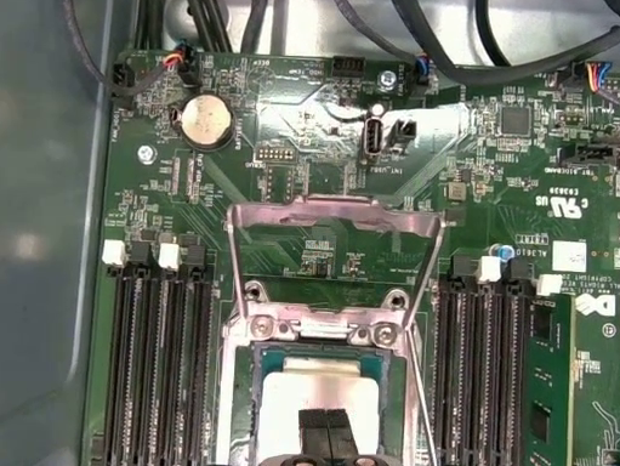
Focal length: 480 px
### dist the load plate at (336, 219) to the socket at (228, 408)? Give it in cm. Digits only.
8.3

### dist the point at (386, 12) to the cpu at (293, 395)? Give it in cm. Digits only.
16.4

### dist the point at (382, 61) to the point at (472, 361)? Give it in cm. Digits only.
12.3

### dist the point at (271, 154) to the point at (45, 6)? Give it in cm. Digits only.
9.0

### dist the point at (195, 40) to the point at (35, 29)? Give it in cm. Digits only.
7.9

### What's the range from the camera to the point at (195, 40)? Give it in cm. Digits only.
21.1

